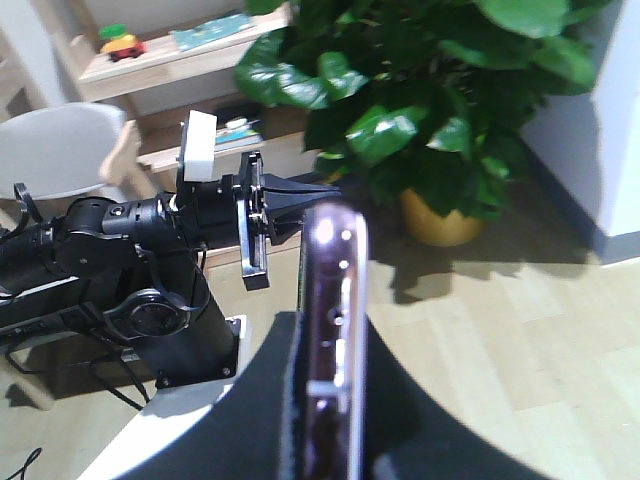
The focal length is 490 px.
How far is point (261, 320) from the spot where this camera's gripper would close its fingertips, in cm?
162.2

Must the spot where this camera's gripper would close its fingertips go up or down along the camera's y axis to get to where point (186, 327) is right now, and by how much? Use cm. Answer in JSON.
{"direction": "down", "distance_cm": 6.3}

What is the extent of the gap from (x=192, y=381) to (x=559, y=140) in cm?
147.6

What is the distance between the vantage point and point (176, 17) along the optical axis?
160.5cm

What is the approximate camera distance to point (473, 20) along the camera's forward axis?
1043 millimetres

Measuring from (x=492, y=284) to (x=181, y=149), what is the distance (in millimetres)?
1383

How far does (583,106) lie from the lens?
4.679 ft

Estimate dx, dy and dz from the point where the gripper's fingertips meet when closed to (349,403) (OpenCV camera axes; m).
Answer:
(0.004, -0.002, -0.043)

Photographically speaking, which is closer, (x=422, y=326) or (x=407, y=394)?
(x=407, y=394)

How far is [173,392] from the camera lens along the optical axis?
0.55 metres

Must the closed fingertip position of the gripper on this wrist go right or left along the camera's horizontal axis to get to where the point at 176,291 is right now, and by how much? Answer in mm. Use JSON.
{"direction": "left", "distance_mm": 124}

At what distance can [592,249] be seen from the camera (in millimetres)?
1576

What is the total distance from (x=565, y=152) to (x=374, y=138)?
0.83 m

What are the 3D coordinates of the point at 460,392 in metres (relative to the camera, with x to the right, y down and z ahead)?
(0.371, 0.452, 1.341)

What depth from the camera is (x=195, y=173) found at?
1.268 feet

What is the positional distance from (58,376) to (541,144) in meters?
1.84

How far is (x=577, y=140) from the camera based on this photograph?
1.51 m

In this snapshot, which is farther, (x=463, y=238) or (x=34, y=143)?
(x=463, y=238)

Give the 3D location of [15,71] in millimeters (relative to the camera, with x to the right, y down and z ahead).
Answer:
(-1025, -513, 1664)

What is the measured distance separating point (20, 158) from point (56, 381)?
75.1 cm

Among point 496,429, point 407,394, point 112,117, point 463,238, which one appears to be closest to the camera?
point 407,394

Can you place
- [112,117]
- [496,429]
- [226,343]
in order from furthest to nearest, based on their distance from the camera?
[112,117] > [496,429] > [226,343]

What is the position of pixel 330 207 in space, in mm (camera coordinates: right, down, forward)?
(2, -3, 89)

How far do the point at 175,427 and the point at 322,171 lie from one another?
38.57 inches

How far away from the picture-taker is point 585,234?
63.04 inches

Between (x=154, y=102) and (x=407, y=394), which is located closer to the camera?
(x=407, y=394)

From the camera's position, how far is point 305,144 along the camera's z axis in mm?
1406
